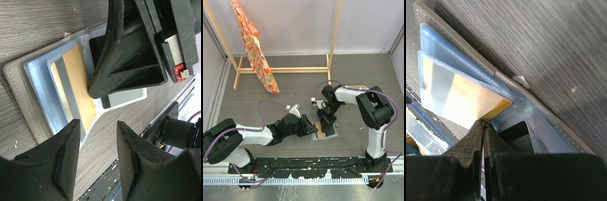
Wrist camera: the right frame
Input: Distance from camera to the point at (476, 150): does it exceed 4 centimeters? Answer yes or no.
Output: yes
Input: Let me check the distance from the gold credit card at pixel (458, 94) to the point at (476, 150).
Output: 4.8 centimeters
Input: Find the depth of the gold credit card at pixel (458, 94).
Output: 11.9 centimeters
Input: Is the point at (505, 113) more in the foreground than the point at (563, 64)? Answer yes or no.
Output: no
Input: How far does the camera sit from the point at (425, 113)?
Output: 28.2 centimeters
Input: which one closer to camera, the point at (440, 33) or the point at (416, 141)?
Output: the point at (440, 33)
